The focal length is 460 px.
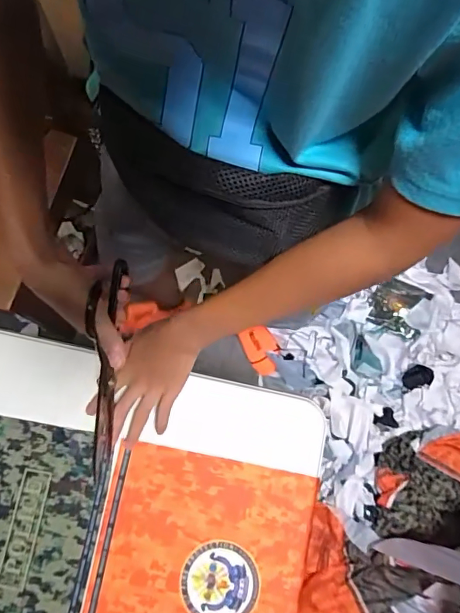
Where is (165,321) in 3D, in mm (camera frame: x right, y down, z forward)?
(-72, 17, 510)

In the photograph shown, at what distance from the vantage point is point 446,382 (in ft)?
4.091

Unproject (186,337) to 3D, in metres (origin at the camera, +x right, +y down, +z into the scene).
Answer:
(-0.046, 0.032, 0.480)

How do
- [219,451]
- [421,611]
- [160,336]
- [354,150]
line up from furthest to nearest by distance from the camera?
[421,611], [219,451], [160,336], [354,150]

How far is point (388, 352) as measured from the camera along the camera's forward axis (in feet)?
4.182

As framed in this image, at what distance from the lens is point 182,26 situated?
0.957ft

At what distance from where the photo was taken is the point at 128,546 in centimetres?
53.1

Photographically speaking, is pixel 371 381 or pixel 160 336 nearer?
pixel 160 336

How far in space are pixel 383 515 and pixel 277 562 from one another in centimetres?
76.9

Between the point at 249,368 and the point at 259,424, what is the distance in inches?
30.53

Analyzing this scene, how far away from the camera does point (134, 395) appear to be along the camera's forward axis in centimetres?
53.5

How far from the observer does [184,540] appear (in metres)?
0.531

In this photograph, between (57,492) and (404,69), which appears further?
(57,492)

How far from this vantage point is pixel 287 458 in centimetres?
55.1

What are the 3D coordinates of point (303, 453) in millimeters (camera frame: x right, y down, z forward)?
(88, 177, 549)

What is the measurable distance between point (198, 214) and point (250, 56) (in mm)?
189

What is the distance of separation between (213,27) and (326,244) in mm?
180

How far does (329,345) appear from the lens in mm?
1259

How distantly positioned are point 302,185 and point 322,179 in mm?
16

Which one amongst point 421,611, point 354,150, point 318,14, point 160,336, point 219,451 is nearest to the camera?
point 318,14

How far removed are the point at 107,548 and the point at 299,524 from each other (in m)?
0.225

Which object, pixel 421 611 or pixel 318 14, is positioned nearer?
pixel 318 14

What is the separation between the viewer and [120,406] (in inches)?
20.96
